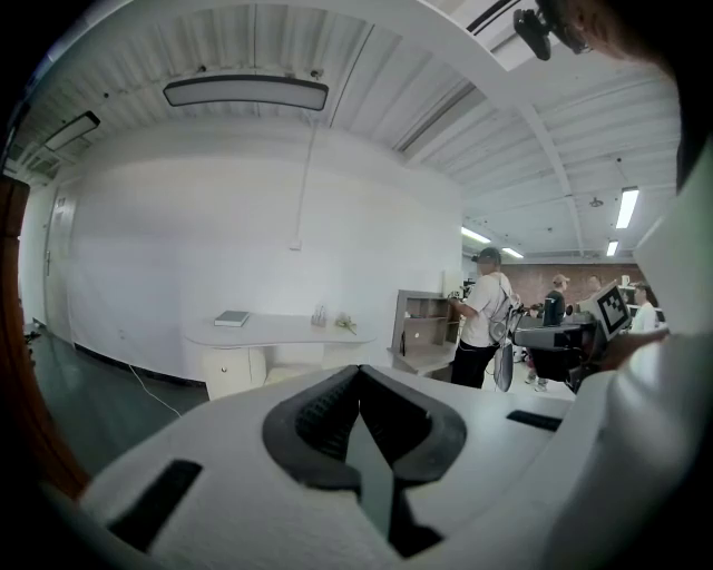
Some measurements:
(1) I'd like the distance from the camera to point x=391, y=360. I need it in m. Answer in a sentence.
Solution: Looking through the camera, point x=391, y=360 is about 1.72 m away.
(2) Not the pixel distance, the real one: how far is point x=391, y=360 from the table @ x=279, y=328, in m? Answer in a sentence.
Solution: The real-world distance between point x=391, y=360 and the table @ x=279, y=328 is approximately 1.26 m.
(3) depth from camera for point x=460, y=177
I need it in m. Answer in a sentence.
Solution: Point x=460, y=177 is at a depth of 1.96 m.
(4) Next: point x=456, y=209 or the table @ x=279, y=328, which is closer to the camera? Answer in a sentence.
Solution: From the camera's viewpoint, the closer of point x=456, y=209 and the table @ x=279, y=328 is the table @ x=279, y=328.
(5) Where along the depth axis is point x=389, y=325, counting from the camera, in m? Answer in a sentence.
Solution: The camera's distance to point x=389, y=325 comes out to 1.69 m.
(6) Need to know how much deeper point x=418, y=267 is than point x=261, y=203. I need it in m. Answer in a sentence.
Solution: Behind point x=261, y=203, at a greater camera distance, sits point x=418, y=267, by 0.59 m.
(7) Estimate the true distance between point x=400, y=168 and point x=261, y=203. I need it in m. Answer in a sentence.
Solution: From point x=400, y=168 to point x=261, y=203 it is 1.52 m.
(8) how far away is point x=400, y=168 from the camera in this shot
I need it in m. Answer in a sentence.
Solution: From where the picture was taken, point x=400, y=168 is about 1.67 m away.
